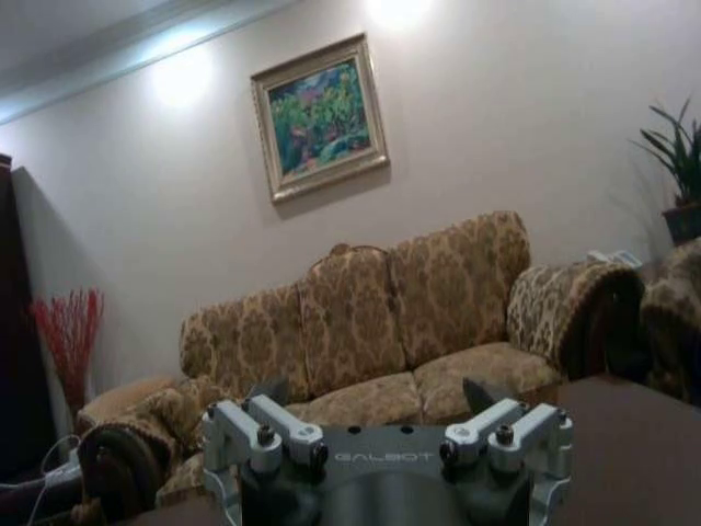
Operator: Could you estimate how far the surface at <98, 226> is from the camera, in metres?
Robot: 2.50 meters
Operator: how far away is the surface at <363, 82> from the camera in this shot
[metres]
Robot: 2.31 meters
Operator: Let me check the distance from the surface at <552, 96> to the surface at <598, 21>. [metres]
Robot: 0.44 meters
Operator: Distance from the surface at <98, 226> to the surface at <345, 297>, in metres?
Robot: 1.86 meters
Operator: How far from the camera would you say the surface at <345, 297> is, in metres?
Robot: 2.02 meters
